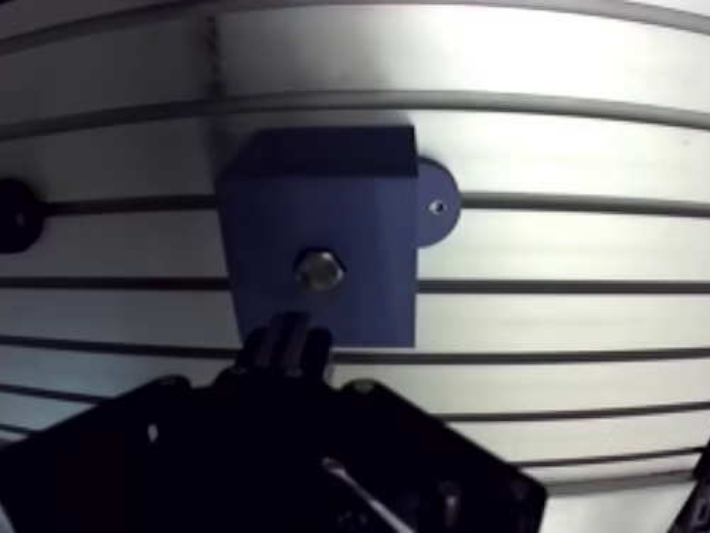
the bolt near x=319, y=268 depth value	203 millimetres.
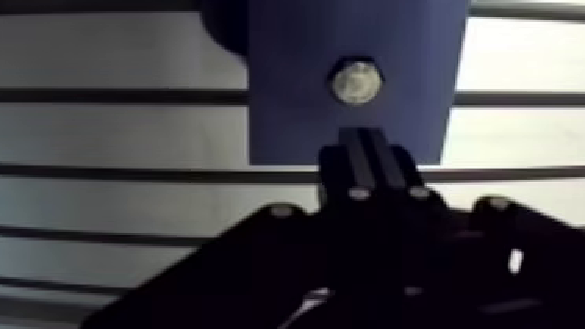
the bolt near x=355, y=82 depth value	205 millimetres.
